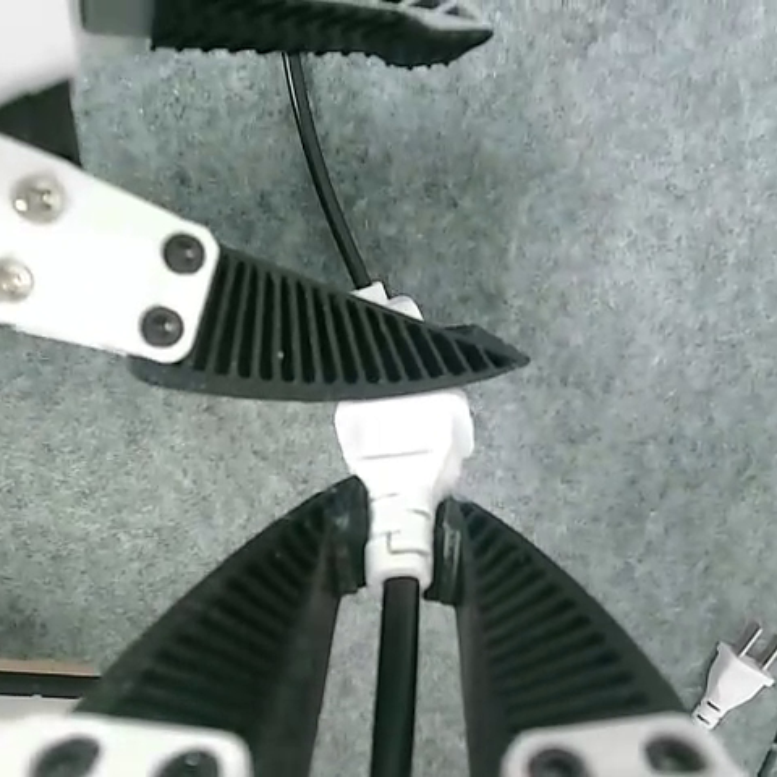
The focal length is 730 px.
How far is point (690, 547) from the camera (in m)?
0.308
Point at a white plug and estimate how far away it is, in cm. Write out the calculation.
Pixel: (738, 675)
Endpoints: (711, 668), (763, 687)
Apparent size = sqrt((763 - 711)^2 + (687 - 668)^2) = 55 px
Physical size: about 2.3 cm
Depth = focal length * physical size / apparent size = 730 * 2.3 / 55 = 30.5 cm
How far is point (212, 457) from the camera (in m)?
0.264
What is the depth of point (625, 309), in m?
0.285
